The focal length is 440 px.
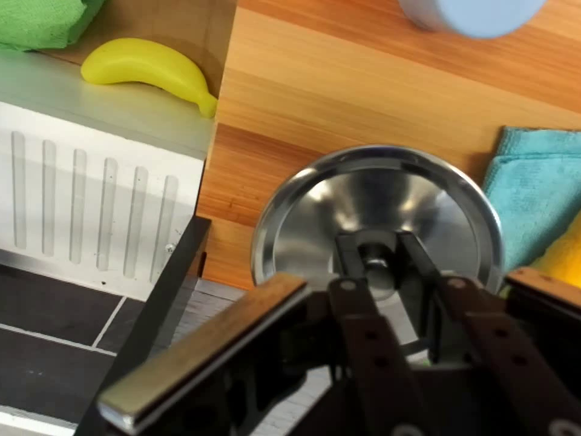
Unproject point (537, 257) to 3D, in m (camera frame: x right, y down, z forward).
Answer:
(0.144, 0.023, 0.253)

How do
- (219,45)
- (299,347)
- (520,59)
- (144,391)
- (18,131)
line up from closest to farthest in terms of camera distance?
(144,391) < (299,347) < (520,59) < (18,131) < (219,45)

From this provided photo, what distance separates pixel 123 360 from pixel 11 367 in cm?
11.2

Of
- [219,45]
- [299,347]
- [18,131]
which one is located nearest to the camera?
[299,347]

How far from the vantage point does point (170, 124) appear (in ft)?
0.972

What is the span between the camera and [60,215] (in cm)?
29.0

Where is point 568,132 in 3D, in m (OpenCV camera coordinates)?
(0.143, -0.044, 0.224)

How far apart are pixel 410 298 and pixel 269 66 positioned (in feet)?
0.473

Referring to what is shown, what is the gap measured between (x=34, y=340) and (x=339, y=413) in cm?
25.5

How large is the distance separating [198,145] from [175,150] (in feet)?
0.064

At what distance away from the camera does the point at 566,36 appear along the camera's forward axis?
0.691ft

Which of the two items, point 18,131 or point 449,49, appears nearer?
point 449,49

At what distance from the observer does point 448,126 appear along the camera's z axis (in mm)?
237

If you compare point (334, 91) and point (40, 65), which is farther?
point (40, 65)

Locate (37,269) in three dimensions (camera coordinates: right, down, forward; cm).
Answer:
(-17.5, 3.6, 31.4)

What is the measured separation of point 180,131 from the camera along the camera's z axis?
0.953 ft

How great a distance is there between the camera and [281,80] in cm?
23.5

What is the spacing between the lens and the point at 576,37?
210mm

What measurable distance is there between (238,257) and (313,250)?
0.402ft

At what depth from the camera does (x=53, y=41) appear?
1.006 ft

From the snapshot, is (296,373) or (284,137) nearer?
(296,373)

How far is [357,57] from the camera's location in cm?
22.5

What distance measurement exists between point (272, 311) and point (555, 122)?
0.199 metres
